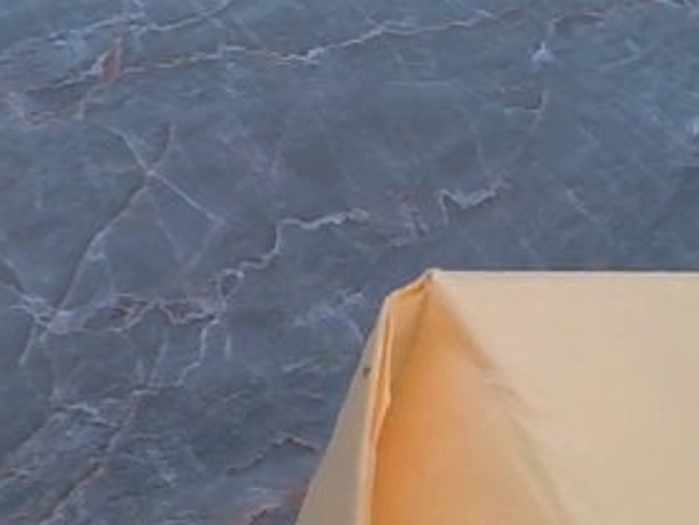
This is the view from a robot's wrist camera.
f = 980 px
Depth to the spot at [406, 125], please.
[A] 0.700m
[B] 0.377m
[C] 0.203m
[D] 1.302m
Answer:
C
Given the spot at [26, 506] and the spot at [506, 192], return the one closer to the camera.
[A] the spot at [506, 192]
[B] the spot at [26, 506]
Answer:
B
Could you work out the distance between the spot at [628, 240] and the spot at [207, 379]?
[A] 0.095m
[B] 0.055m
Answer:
A
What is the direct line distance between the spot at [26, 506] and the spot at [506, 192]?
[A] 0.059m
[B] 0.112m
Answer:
B
